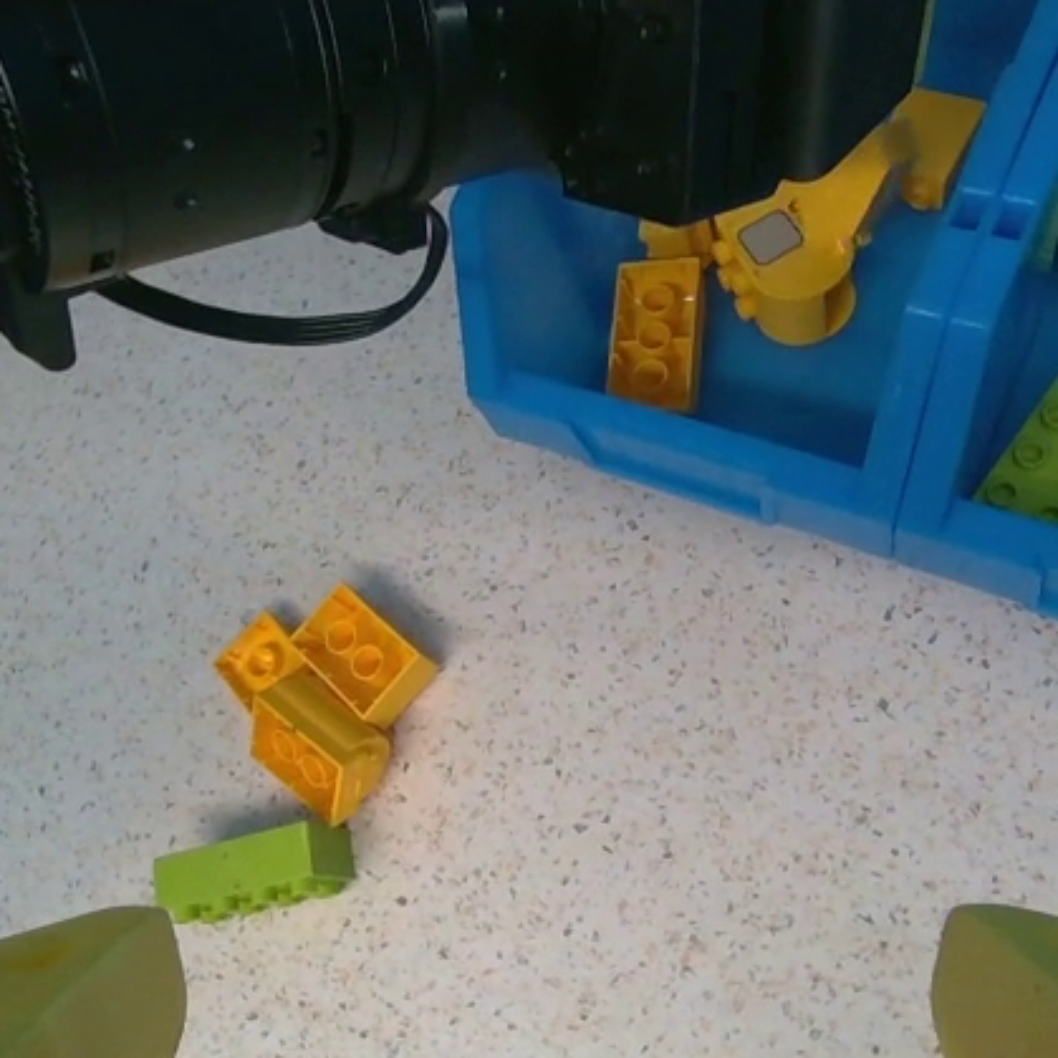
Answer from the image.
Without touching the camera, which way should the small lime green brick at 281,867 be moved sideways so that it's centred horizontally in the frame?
Right
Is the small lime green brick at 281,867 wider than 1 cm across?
Yes
